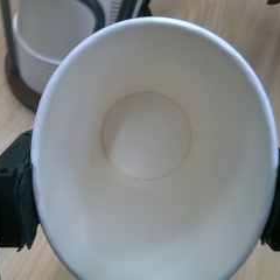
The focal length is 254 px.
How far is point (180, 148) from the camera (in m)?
0.131
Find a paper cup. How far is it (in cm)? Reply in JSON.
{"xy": [156, 158], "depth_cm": 13.7}
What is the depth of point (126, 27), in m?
0.075
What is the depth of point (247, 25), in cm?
36.4
